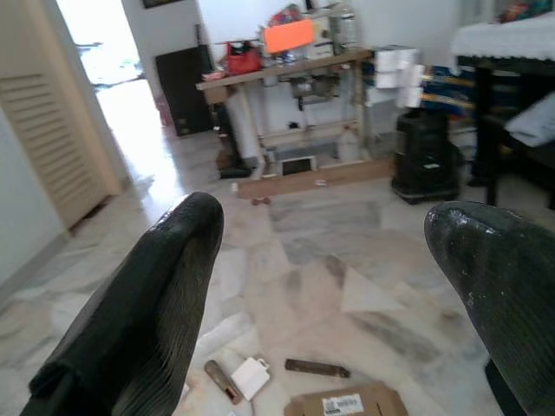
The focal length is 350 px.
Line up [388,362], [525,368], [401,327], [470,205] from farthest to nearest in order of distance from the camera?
[401,327] > [388,362] > [470,205] > [525,368]

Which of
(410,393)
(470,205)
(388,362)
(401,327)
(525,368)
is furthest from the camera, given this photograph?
(401,327)

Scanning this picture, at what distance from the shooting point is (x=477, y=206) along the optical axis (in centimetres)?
8.7

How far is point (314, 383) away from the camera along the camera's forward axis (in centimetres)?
96.4

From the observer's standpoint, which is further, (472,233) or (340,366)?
(340,366)

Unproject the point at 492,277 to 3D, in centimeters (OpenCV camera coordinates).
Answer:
(4.6, 1.5, 7.5)

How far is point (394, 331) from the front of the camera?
42.06 inches

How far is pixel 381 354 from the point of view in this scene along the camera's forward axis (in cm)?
100.6

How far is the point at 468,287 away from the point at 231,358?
1119mm

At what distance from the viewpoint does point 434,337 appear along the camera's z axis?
1019 mm

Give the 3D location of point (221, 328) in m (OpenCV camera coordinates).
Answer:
(-0.198, 0.418, 1.210)

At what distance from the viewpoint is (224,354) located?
110.8cm

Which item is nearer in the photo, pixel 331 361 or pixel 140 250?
pixel 140 250

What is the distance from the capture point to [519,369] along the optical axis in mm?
70

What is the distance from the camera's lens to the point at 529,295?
0.215 feet

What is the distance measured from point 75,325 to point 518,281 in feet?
0.27

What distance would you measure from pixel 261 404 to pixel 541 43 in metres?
1.34

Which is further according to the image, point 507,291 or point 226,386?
point 226,386

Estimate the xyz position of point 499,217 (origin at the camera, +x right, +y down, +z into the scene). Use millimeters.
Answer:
(50, 2, 79)

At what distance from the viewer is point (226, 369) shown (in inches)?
41.58

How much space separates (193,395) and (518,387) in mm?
1091

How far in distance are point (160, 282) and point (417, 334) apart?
3.702ft

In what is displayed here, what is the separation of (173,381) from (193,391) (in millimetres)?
1088
